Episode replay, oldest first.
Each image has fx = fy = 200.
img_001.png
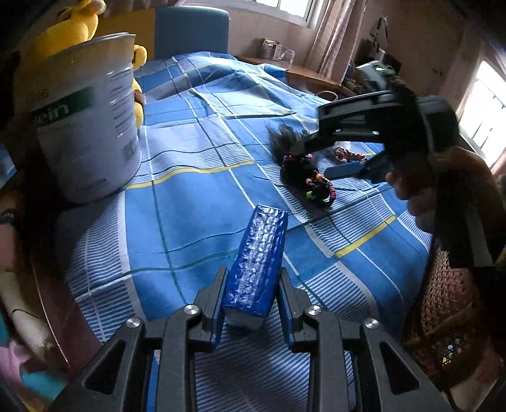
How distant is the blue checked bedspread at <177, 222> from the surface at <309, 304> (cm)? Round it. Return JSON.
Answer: {"answer_cm": 13}
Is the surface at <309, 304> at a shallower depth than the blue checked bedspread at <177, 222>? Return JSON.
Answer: {"answer": true}
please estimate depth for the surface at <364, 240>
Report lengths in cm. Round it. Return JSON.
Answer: {"answer_cm": 20}
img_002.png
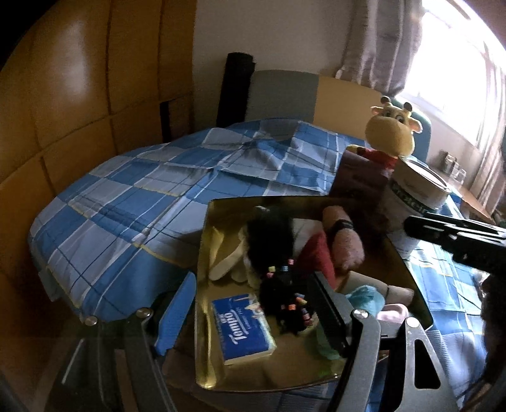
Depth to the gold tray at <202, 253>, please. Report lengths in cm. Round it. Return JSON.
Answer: {"answer_cm": 24}
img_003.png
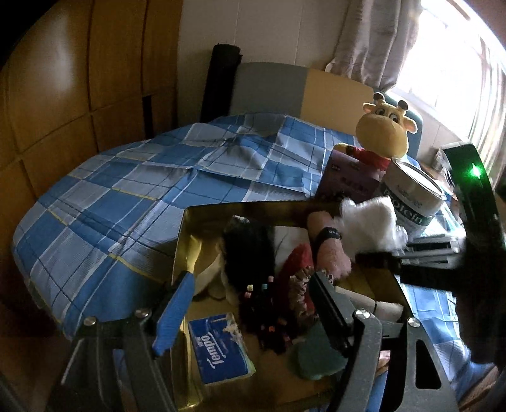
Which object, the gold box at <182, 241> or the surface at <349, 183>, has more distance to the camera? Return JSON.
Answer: {"answer": "surface at <349, 183>"}
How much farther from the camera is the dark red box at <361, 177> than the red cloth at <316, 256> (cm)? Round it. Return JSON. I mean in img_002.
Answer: {"answer_cm": 10}
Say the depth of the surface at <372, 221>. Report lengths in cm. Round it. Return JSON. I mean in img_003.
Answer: {"answer_cm": 16}
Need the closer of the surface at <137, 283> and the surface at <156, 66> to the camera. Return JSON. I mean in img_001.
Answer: {"answer": "surface at <137, 283>"}
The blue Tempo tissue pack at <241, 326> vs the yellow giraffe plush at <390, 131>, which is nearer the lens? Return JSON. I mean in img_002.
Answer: {"answer": "blue Tempo tissue pack"}
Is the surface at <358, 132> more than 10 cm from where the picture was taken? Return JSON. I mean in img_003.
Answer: {"answer": true}
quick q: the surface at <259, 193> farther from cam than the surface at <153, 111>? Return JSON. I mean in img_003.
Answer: {"answer": false}
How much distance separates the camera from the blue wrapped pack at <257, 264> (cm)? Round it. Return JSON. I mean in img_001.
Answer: {"answer_cm": 11}
